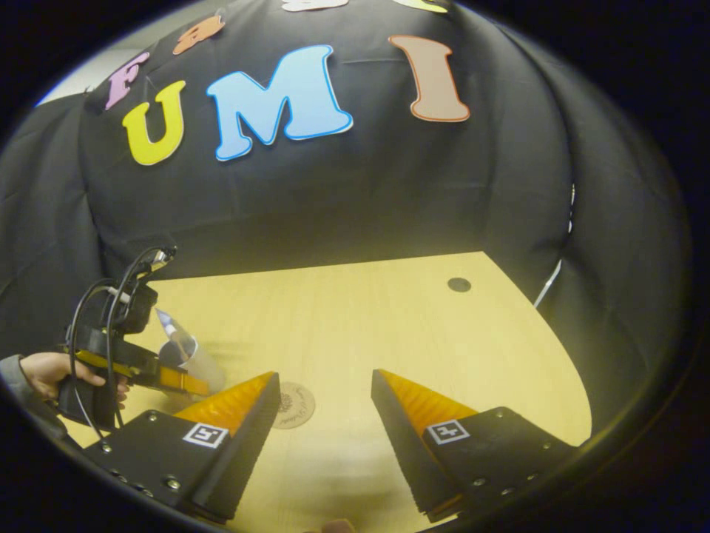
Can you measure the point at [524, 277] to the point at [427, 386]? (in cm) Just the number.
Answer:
48.8
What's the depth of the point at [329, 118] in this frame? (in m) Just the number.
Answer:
0.411
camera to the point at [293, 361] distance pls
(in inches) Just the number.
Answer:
13.6
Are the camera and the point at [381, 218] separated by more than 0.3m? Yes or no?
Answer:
Yes
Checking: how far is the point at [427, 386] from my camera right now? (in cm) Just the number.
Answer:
28.3
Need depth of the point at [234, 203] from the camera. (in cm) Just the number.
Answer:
54.2
